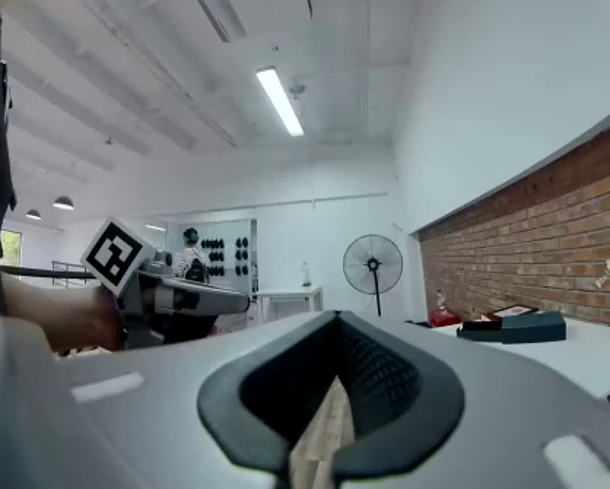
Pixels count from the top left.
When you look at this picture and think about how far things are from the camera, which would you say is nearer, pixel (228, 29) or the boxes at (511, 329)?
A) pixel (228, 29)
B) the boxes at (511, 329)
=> B)
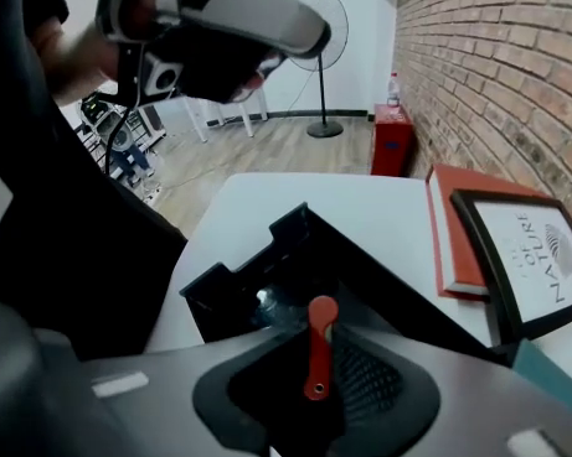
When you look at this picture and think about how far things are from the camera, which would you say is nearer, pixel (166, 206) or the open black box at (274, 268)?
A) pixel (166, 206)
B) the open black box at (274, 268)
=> B)
